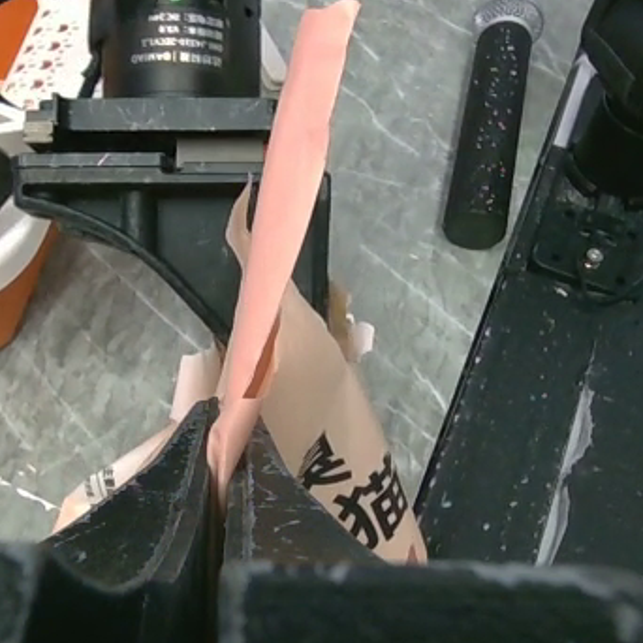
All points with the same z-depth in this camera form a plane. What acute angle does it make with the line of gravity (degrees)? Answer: 56
